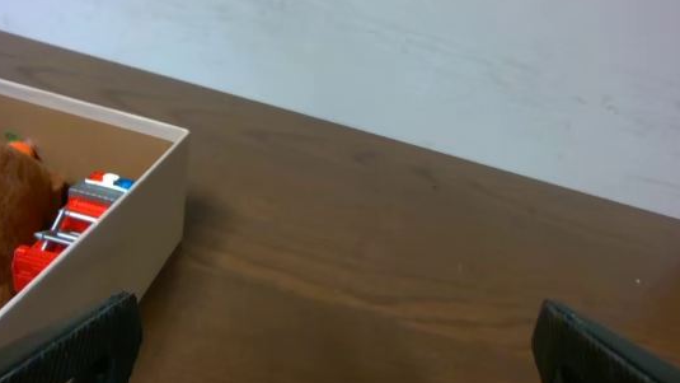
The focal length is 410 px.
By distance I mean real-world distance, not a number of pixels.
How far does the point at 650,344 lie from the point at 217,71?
0.594 m

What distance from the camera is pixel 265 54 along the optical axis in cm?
57.1

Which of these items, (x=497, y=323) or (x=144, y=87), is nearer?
(x=497, y=323)

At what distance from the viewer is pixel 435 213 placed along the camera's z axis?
1.550ft

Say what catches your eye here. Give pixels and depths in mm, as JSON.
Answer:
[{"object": "pale wall", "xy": [437, 40], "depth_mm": 538}]

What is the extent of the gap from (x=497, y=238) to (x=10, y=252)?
430 millimetres

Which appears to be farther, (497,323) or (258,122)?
(258,122)

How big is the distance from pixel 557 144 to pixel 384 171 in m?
0.269

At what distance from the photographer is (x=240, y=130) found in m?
0.520

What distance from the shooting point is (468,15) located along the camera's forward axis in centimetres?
52.0

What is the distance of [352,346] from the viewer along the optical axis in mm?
298

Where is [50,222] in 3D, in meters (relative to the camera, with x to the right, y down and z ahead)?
(-0.178, 0.019, 0.248)

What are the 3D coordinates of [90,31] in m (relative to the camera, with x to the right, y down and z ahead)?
(-0.364, -0.234, 0.583)

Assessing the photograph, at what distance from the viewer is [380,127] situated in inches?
24.03

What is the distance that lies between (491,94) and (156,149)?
0.454m

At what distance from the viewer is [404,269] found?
0.380 metres

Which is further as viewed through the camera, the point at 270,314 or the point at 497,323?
the point at 497,323

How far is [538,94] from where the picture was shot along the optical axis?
0.562 meters
